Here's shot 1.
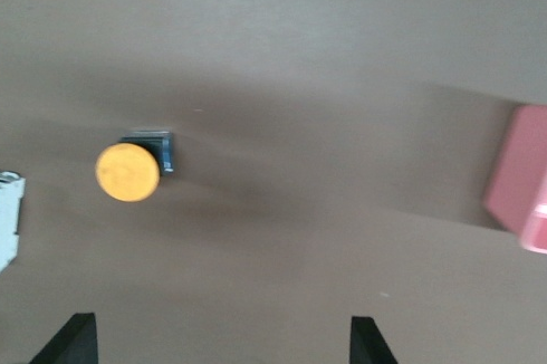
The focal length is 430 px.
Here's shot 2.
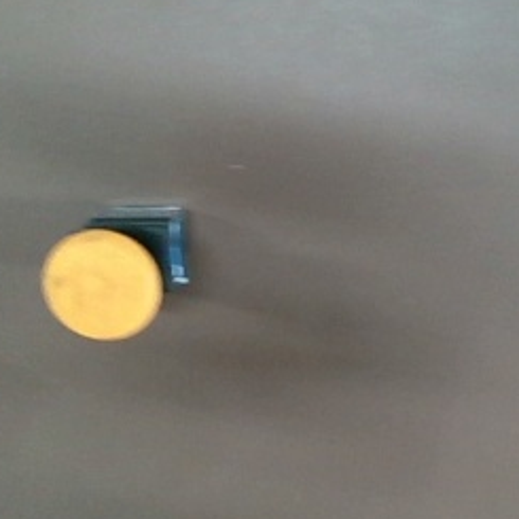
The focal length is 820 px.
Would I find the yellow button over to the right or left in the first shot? left
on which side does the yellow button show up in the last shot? left
